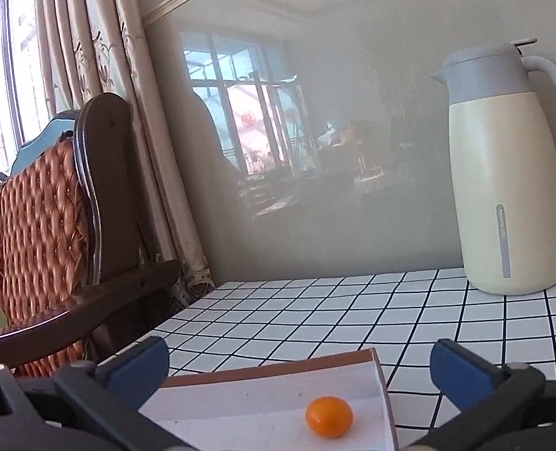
Question: Find the distance between point <0, 197> and the camera. I need it in meters.
Answer: 0.93 m.

Question: How distant is point <164, 102> from point <172, 186> (meters)?
Answer: 0.17 m.

Question: What's the depth to point <413, 395> (meters)?
Answer: 0.28 m.

